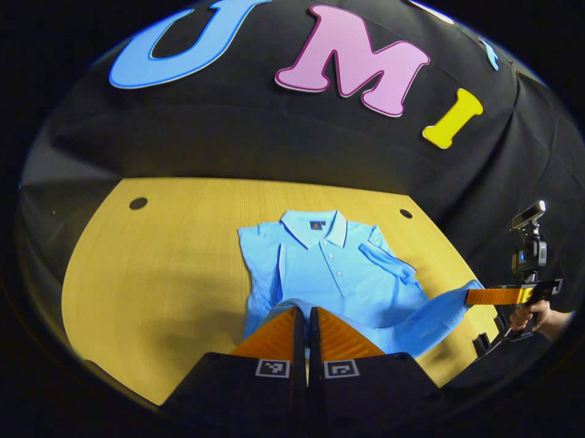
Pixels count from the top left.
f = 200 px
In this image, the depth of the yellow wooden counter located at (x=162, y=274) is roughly 29.1 centimeters.
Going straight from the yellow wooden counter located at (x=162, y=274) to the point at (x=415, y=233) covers 68.8 centimeters.
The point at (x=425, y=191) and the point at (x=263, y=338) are 90.3 centimeters apart.
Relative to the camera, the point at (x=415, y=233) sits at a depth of 54.6 centimeters.
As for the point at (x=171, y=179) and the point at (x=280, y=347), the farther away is the point at (x=171, y=179).
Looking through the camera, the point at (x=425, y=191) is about 72.7 centimeters away.
